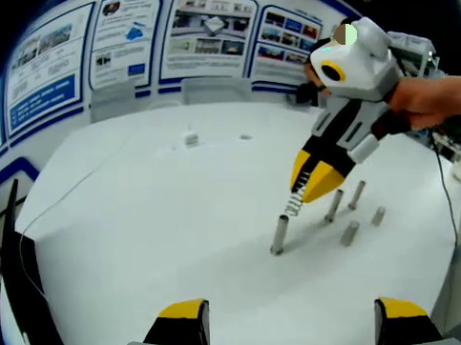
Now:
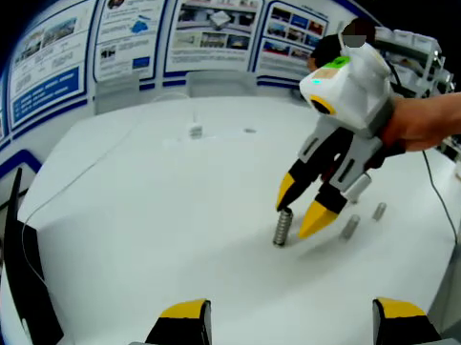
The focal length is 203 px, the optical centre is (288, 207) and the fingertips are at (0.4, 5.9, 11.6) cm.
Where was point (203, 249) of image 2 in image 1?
[200, 256]
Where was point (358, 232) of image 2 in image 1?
[358, 237]
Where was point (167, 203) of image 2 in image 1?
[164, 213]
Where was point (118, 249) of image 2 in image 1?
[116, 258]
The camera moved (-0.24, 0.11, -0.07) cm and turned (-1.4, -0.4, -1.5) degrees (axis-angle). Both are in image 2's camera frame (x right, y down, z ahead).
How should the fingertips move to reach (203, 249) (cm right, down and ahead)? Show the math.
Same point in image 1: (200, 256)
Lens distortion: small
Without the rotation = (200, 256) rotated by (1.4, 0.4, 1.5) degrees = (201, 248)
Disparity in x = 201 - 203 = -2 px, too small to triangulate
Depth by eye: about 22.9 cm
Right of the camera: about -10.4 cm
Down from the camera: about 5.1 cm
Offset = (right, down, depth) - fingertips = (-10.4, 5.1, 22.9) - (0.4, 5.9, 11.6) = (-10.8, -0.8, 11.3) cm
Is that point where the fingertips would close? no
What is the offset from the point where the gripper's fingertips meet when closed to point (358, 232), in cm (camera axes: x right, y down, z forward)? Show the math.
Same point in image 1: (358, 237)
Lens distortion: small
Without the rotation = (358, 237) rotated by (1.4, 0.4, 1.5) degrees = (359, 234)
Disparity in y = 234 - 232 = 2 px, too small to triangulate
Depth by eye: about 31.5 cm
Right of the camera: about 11.4 cm
Down from the camera: about 4.0 cm
Offset = (right, down, depth) - fingertips = (11.4, 4.0, 31.5) - (0.4, 5.9, 11.6) = (11.0, -1.9, 19.9) cm
Is that point where the fingertips would close? no
